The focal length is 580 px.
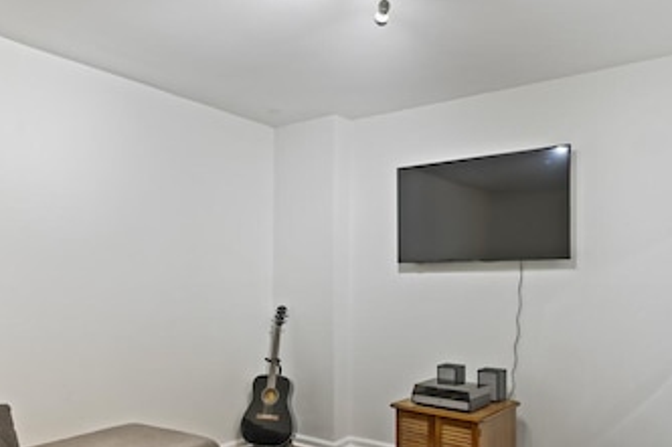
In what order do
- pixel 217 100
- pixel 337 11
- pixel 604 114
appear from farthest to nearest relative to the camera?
1. pixel 217 100
2. pixel 604 114
3. pixel 337 11

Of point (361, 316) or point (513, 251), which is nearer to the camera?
point (513, 251)

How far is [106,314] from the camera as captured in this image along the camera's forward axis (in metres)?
3.43

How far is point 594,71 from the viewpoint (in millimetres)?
3454

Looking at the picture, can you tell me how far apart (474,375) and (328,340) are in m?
1.10

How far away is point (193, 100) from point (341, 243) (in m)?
1.42

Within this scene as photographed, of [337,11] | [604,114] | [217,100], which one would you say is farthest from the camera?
[217,100]

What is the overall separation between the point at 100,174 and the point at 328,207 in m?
1.58

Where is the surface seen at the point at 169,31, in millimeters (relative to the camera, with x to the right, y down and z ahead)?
(-818, -923, 3029)

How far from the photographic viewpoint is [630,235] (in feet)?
10.6

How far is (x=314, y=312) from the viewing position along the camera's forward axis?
4.31m

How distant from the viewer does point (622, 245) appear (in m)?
3.24

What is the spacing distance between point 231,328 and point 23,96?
195 centimetres

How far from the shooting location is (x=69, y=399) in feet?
10.5

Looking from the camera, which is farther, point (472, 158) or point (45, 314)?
point (472, 158)

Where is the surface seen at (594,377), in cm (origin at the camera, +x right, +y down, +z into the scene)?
(150, 90, 324)

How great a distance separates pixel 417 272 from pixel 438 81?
4.13 feet

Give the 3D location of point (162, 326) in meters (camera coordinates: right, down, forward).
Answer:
(-1.12, 0.68, 3.73)

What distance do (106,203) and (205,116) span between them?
1017mm

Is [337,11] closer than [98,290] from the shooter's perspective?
Yes

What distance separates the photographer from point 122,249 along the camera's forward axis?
11.7ft

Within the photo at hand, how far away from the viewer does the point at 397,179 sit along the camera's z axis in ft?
13.7

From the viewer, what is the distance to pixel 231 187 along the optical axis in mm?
4311
